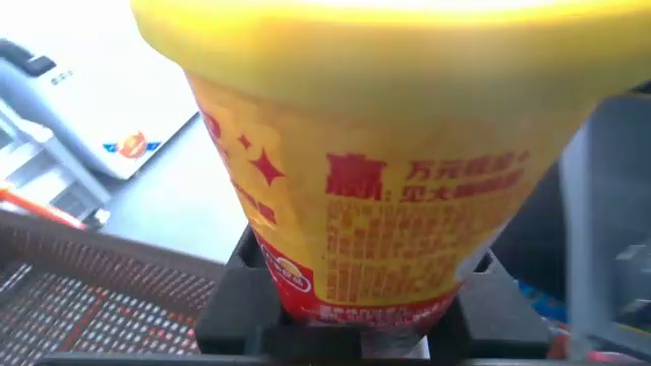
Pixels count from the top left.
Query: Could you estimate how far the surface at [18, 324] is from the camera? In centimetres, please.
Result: The surface at [18, 324] sits about 37.5 centimetres away.
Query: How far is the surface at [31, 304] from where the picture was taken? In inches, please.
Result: It's about 15.4 inches away.
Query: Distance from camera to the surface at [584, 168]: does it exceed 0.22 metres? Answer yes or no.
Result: Yes.
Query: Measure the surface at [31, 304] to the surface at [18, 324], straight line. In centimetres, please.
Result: It comes to 2.4 centimetres.
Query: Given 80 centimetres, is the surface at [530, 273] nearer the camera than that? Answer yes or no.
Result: Yes.
